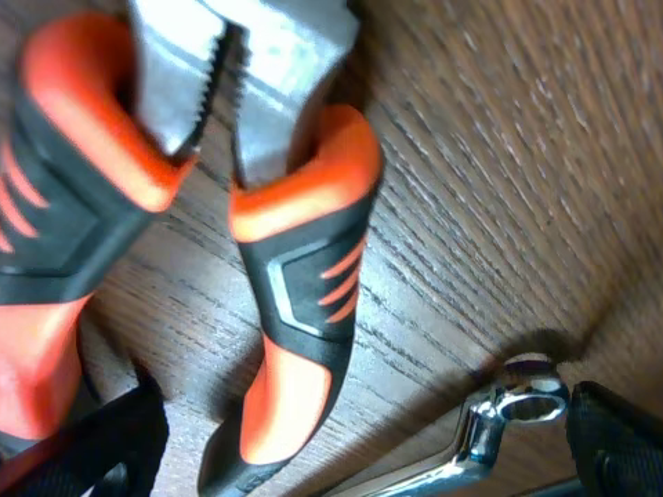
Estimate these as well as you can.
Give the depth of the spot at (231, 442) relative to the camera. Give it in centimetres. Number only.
9.2
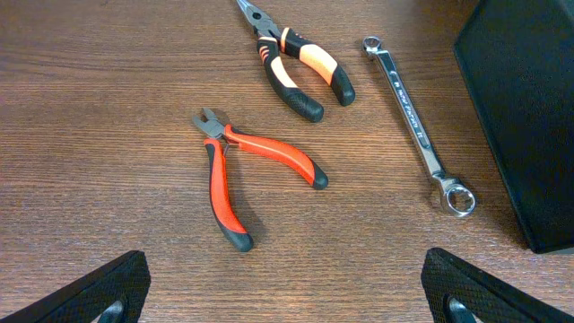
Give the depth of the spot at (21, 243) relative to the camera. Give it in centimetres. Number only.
18.3
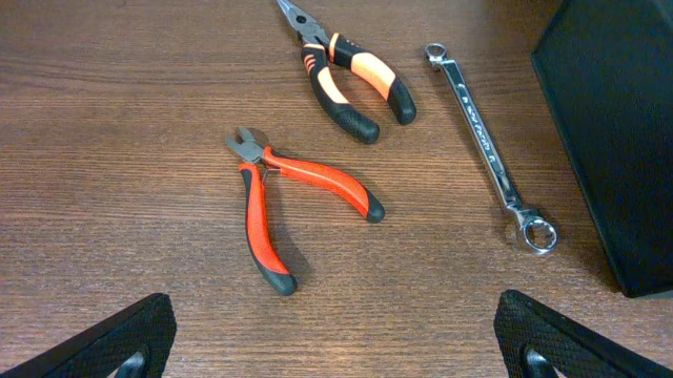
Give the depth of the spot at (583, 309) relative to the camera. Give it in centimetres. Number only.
17.5
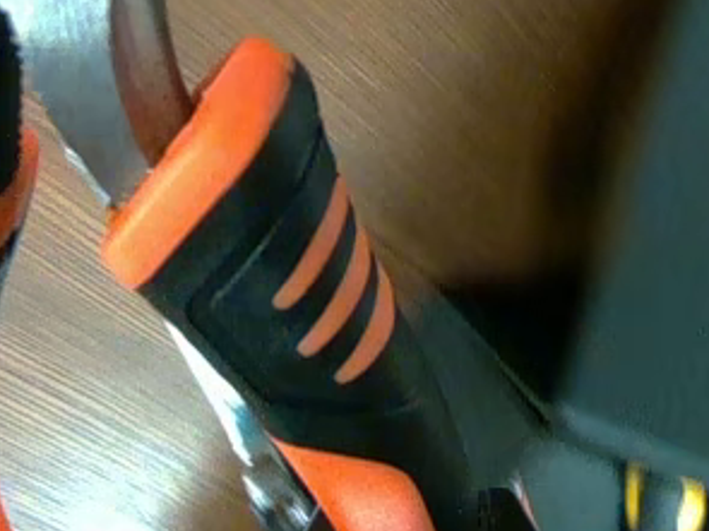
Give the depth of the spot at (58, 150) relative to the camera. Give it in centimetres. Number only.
20.9
